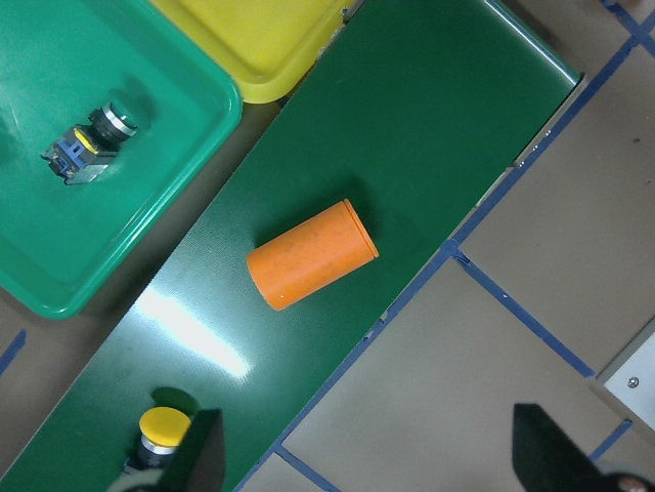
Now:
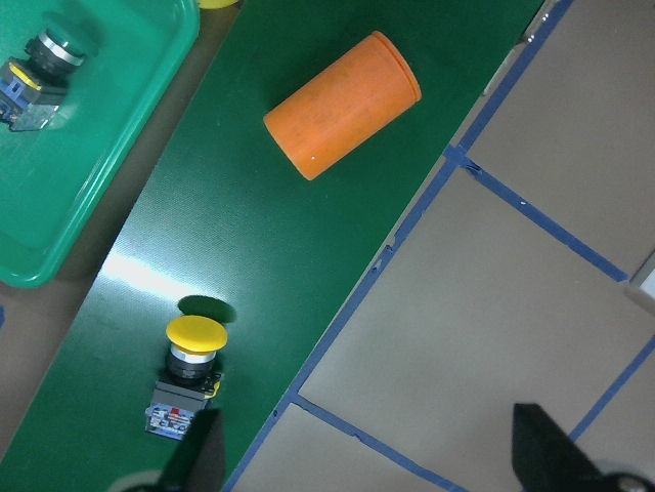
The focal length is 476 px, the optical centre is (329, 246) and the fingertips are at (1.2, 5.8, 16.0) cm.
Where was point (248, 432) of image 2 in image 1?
[233, 478]
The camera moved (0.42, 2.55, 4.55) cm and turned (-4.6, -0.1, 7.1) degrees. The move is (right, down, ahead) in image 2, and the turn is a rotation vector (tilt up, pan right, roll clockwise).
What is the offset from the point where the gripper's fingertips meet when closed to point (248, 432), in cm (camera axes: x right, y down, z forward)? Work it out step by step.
Same point in image 1: (233, 478)
Lens distortion: small
With the camera's turn undone = (233, 478) rotated by (4.6, 0.1, -7.1) degrees = (263, 442)
Disparity in x = 263 − 248 = 15 px
Pixels from centre = 263 − 329 = -66 px
Depth = (focal length × move right − pixels from centre × move ahead) / disparity = (476 × 0.42 − (-66) × 4.55) / 15 = (199.92 − (-300.3)) / 15 = 500.22 / 15 = 33.3 cm
Right of the camera = (x − centre x) × depth / focal length = (248 − 329) × 33.3 / 476 = -5.7 cm
Down from the camera = (y − centre y) × depth / focal length = (432 − 246) × 33.3 / 476 = 13.0 cm
Offset = (right, down, depth) − fingertips = (-5.7, 13.0, 33.3) − (1.2, 5.8, 16.0) = (-6.9, 7.2, 17.3) cm
Between the fingers? no
